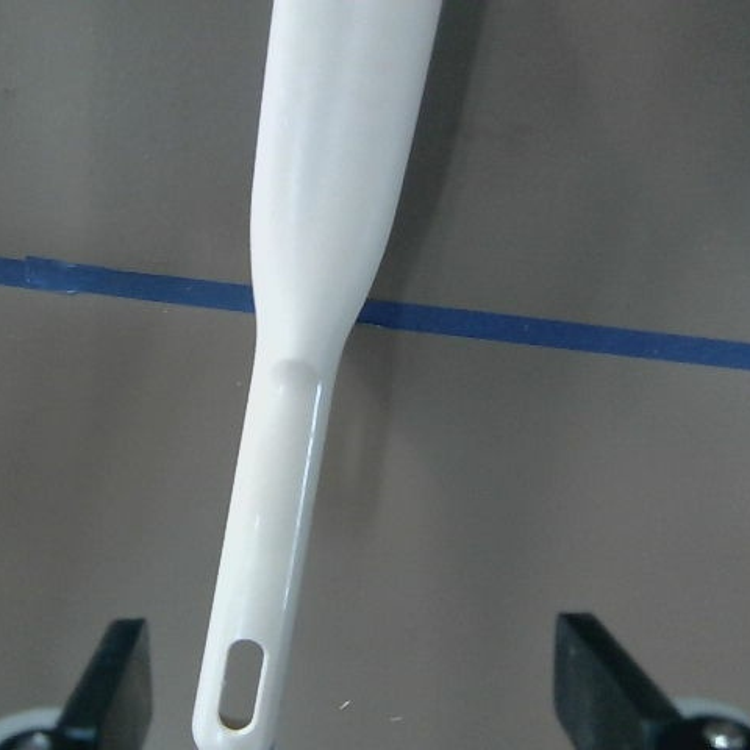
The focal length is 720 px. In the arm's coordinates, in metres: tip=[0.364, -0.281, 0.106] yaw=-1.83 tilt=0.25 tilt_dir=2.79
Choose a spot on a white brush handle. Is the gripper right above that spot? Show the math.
White brush handle: at (346, 71)
Where the gripper would land: (335, 433)
Offset right in the picture ≈ 0.000 m
Offset up in the picture ≈ 0.120 m
Picture right, in the arm's axes = (cos(yaw), sin(yaw)) = (cos(-1.83), sin(-1.83)) = (-0.256, -0.967)
Picture up, in the arm's axes = (-sin(yaw), cos(yaw)) = (0.967, -0.256)
Move = offset right × picture right + offset up × picture up = 0.000 × (-0.256, -0.967) + 0.120 × (0.967, -0.256) = (0.116, -0.031) m
New position = tip + move = (0.364, -0.281) + (0.116, -0.031) = (0.480, -0.312) m
Distance to move = √(0.116² + (-0.031)²) = 0.120 m
Lined up (within 0.02 m)? 0.120 ≥ 0.02, so no
